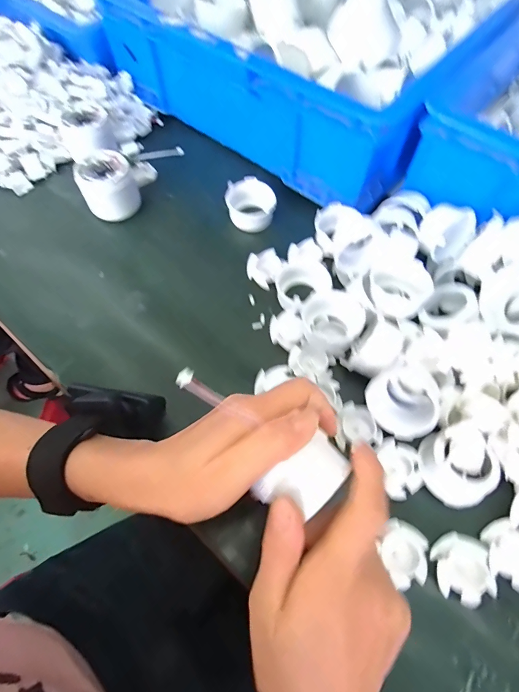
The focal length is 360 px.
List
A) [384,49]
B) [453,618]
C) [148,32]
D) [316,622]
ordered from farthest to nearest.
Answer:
[148,32], [384,49], [453,618], [316,622]

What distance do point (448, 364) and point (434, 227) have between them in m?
0.141

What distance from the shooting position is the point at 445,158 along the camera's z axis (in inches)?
13.49

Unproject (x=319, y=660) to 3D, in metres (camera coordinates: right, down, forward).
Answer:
(0.028, 0.149, 0.171)

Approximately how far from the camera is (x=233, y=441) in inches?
7.70

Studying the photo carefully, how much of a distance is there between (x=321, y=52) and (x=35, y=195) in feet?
1.204

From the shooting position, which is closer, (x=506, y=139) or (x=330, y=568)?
(x=330, y=568)

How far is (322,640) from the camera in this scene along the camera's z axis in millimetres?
170

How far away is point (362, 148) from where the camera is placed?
1.122 feet

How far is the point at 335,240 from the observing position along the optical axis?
375 millimetres

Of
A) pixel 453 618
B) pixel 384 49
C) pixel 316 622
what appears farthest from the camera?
pixel 384 49

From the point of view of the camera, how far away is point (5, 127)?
44.7 cm

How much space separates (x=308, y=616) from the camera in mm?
170

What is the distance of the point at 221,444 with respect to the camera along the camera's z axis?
196mm

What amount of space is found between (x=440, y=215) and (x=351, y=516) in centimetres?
30.2

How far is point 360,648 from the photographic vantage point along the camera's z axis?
0.570 ft

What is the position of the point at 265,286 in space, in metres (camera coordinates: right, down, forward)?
(0.006, -0.063, 0.380)

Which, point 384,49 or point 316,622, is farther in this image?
point 384,49

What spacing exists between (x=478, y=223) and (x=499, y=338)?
0.135 metres

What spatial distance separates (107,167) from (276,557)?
40.1cm

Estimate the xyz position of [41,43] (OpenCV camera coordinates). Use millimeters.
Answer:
(-285, -395, 473)

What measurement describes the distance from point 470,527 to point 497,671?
0.278 feet
